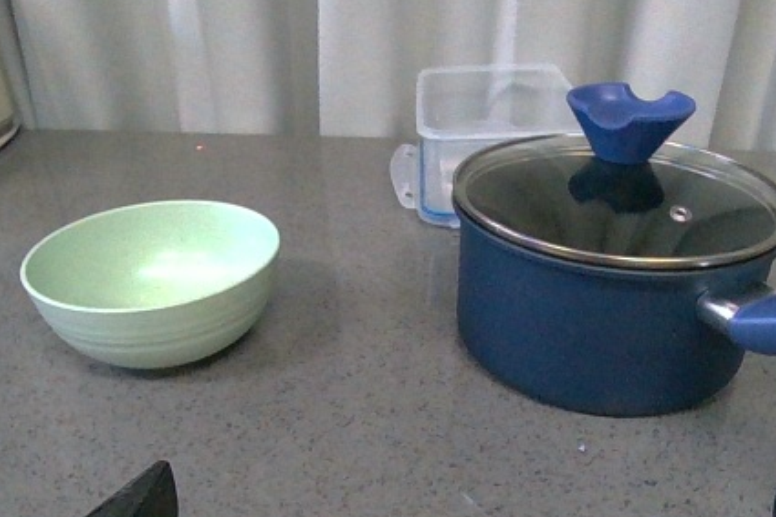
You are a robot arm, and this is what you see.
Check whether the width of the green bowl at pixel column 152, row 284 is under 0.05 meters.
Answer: nope
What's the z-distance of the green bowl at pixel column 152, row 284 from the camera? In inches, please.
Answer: approx. 17.0 inches
